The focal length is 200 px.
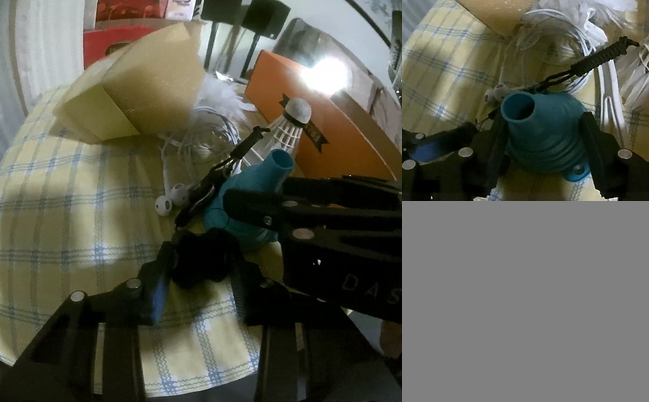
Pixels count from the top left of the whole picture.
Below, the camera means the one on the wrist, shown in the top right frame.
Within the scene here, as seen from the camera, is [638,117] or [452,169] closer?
[452,169]

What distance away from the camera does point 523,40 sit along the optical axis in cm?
15.8

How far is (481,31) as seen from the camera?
21.9 cm

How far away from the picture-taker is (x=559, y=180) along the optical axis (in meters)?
0.137

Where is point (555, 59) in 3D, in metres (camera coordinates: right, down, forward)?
(0.027, -0.037, 0.176)

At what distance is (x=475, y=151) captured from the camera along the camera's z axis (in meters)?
0.089

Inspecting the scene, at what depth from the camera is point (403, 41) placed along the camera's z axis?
44.8 centimetres

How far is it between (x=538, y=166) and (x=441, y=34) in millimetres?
212

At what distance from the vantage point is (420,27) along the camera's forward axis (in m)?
0.268

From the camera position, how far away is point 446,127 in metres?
0.183

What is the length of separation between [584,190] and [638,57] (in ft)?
0.333

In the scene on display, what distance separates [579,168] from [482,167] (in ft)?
0.254

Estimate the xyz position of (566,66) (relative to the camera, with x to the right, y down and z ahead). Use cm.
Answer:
(3.6, -2.9, 17.0)

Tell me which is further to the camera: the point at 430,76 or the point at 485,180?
the point at 430,76

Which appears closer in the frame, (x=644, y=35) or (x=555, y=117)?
(x=555, y=117)

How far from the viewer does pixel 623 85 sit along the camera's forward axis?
138 mm
